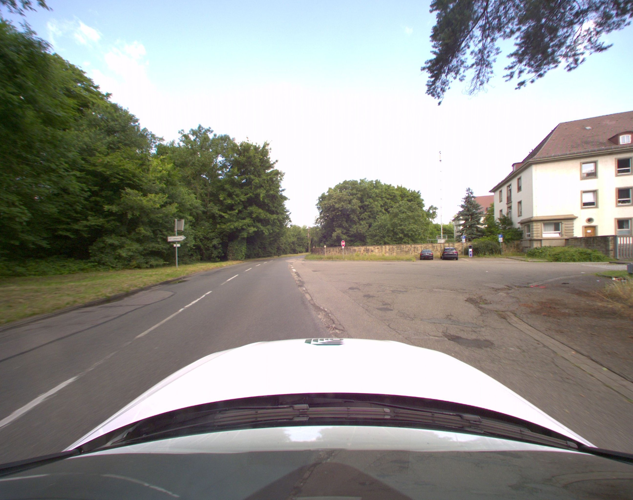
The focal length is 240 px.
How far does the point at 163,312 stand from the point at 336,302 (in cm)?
448

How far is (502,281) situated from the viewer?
11.6 meters

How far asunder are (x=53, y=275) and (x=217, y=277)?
42.9ft

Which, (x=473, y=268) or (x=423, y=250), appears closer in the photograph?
(x=473, y=268)

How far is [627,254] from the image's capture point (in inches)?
876

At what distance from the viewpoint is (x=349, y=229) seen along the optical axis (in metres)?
58.5

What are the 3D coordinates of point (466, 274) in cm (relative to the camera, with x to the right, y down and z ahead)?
(854, 147, 1391)

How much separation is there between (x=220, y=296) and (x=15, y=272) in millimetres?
17312

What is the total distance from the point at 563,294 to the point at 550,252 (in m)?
24.1

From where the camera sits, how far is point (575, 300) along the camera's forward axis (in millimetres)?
6795

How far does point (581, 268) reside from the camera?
1489 centimetres

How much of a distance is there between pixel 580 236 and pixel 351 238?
37511 millimetres

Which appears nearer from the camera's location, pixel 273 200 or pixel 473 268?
pixel 473 268

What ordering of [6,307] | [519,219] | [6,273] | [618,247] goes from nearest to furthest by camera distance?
[6,307]
[6,273]
[618,247]
[519,219]

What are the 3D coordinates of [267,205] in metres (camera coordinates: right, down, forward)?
(-7.96, -6.41, 35.46)

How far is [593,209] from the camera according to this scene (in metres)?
28.2

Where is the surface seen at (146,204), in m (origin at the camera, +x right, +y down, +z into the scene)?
(-14.23, -3.53, 19.28)

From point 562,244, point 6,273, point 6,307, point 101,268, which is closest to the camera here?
point 6,307

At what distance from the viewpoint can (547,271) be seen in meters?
14.5

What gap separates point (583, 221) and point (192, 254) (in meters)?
50.8

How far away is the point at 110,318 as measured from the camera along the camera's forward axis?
223 inches

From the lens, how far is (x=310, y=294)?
7871 millimetres

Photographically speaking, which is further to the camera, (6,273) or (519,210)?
(519,210)
